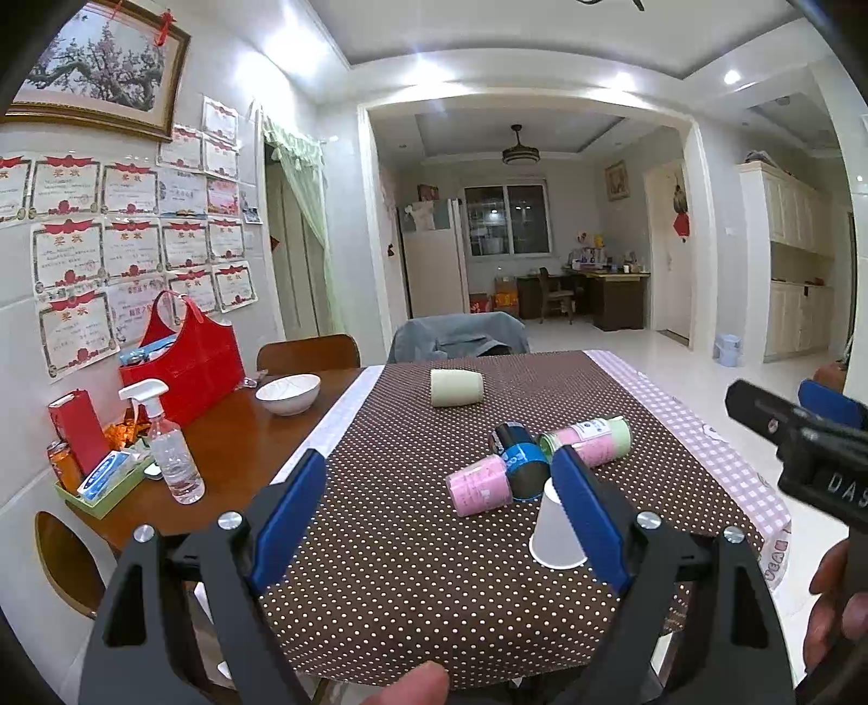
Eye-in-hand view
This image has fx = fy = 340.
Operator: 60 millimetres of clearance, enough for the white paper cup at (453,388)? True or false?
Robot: false
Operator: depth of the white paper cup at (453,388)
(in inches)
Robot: It's 26.1 inches away.
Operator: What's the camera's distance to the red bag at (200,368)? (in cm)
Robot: Approximately 79.0 centimetres.
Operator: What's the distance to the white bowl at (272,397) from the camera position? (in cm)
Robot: That's 75.9 centimetres.
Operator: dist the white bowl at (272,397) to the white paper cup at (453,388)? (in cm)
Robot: That's roughly 45.3 centimetres.
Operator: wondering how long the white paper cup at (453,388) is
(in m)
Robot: 0.106 metres end to end.
